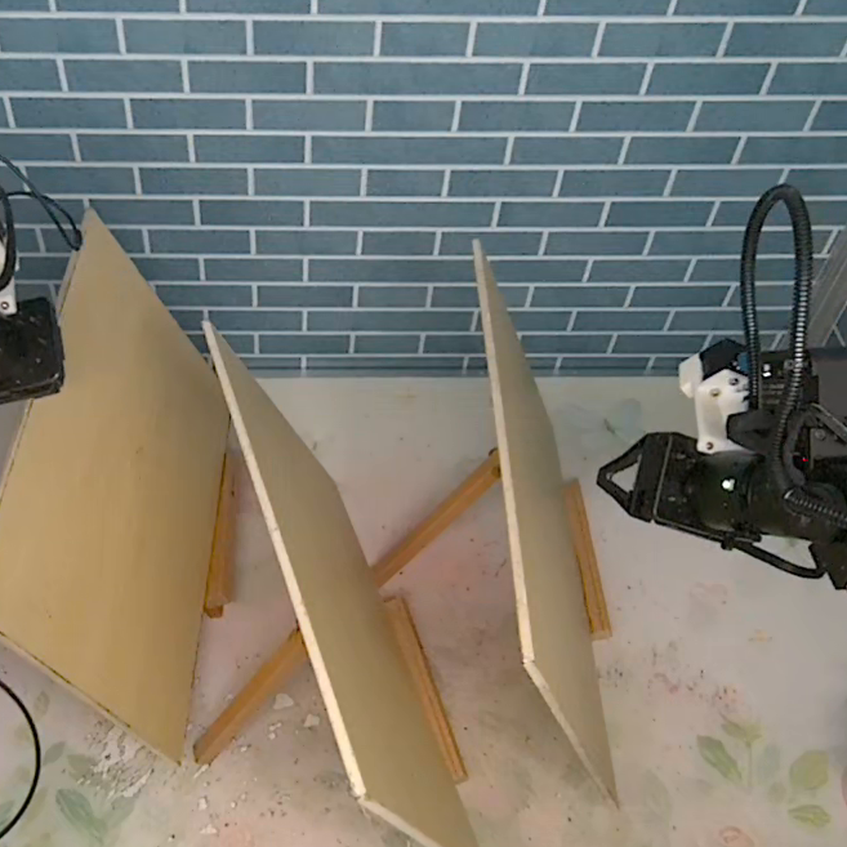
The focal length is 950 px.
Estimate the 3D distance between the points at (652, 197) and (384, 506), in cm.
46.1
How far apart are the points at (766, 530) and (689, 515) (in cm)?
6.3
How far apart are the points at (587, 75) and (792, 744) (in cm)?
69.3
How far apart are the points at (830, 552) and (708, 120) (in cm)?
62.2
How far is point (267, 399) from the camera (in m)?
0.94
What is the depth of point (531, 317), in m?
1.20
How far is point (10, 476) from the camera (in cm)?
72.8
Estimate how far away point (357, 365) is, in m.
1.26
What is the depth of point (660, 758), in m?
0.91
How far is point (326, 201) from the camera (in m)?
1.07
